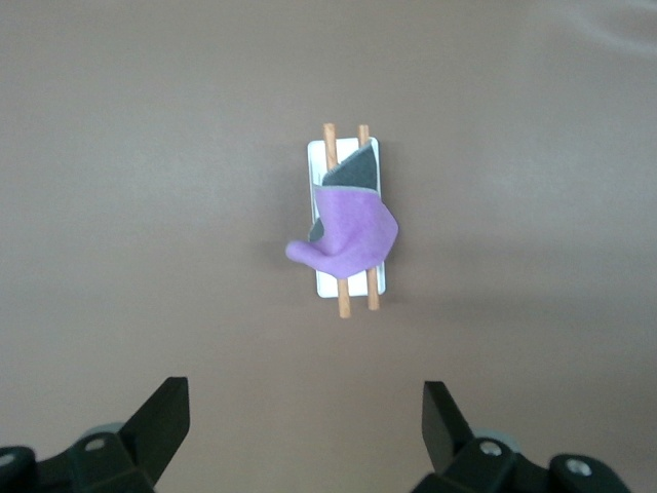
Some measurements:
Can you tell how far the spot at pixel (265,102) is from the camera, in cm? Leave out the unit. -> 60.3
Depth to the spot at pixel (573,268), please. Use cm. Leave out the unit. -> 62.5
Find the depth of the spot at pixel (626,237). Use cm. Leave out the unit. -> 61.8
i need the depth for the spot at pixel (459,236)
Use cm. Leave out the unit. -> 62.2
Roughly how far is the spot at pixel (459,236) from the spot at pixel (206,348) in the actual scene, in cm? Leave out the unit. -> 44.2
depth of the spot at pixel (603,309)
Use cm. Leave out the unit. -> 63.1
